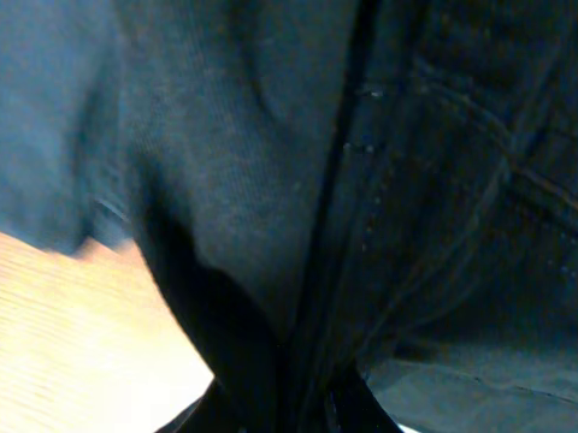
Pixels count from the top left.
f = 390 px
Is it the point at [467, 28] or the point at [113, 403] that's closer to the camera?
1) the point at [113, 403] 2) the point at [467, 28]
2
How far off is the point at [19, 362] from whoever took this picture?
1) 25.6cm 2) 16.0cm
1
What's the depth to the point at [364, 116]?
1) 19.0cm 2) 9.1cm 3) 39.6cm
1
